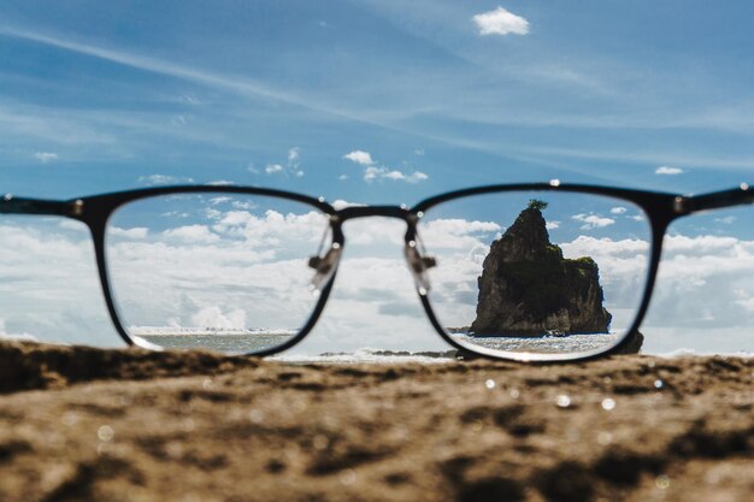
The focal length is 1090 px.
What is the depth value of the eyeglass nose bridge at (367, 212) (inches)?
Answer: 10.0 in
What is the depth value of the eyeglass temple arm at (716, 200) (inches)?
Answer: 9.3 in
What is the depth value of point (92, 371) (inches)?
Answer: 7.2 in
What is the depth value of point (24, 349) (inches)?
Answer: 7.3 in
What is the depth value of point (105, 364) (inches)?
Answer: 7.2 in
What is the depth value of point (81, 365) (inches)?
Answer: 7.2 in
